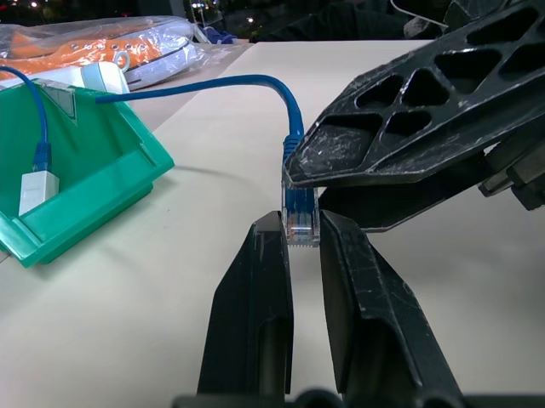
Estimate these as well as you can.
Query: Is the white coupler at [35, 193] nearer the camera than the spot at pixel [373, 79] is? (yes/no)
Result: no
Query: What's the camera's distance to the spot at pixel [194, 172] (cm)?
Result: The depth is 28.9 centimetres.
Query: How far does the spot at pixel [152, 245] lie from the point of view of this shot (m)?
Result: Somewhere near 0.226 metres.
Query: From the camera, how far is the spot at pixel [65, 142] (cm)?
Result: It's about 29.5 centimetres away.
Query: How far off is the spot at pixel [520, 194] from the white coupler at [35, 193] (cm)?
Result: My estimate is 28.7 centimetres.
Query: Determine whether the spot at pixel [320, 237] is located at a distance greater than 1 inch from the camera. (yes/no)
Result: yes
